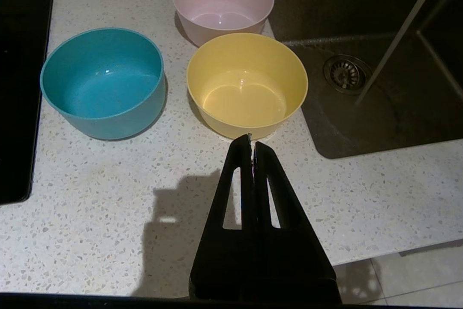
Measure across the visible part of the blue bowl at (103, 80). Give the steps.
Real size ≈ 12.2 cm
Opposite edges: (103, 28), (103, 140)
Size in pixels = 140 - 28 = 112 px
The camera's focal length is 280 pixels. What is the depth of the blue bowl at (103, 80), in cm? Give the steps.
Distance from the camera = focal length × real size / size in pixels = 280 × 12.2 / 112 = 30.5 cm
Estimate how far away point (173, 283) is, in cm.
24.6
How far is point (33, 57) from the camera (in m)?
0.34
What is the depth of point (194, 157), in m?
0.30
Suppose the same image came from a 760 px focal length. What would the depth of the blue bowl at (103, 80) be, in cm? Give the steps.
Distance from the camera = focal length × real size / size in pixels = 760 × 12.2 / 112 = 82.8 cm
